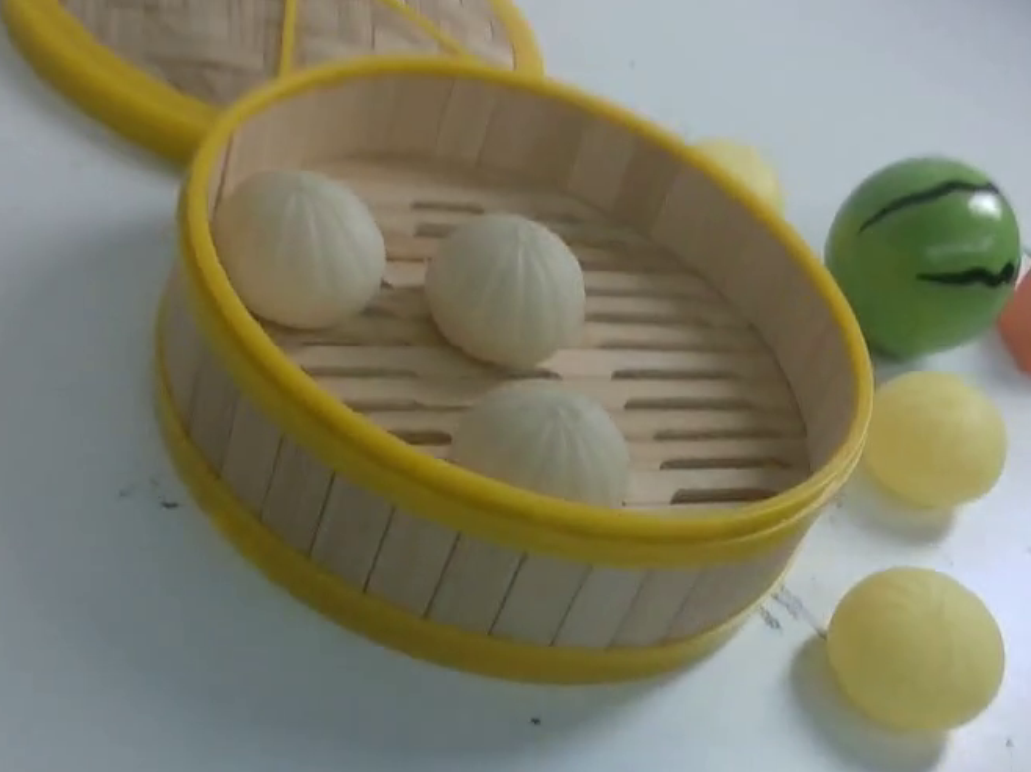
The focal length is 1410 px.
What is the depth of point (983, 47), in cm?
87.3
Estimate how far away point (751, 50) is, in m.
0.76
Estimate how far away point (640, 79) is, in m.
0.70
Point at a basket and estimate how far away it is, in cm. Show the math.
Pixel: (530, 586)
Edges: (179, 215), (806, 529)
Apparent size = √((806 - 179)² + (529 - 215)²) = 701 px
Actual size ≈ 19.7 cm
Depth = focal length × actual size / apparent size = 1410 × 19.7 / 701 = 39.6 cm
